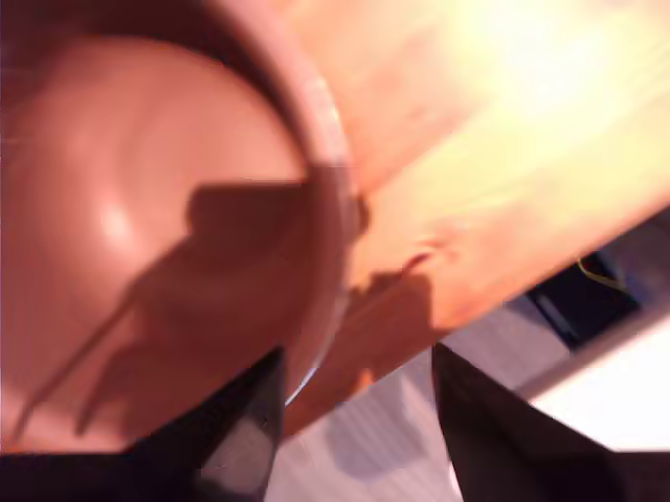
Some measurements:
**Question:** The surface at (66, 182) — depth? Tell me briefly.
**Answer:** About 9.6 inches from the camera.

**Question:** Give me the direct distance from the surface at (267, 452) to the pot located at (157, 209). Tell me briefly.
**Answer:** The distance is about 6.8 inches.

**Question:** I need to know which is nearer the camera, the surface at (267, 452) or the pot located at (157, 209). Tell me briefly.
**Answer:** Pretty sure it's the surface at (267, 452).

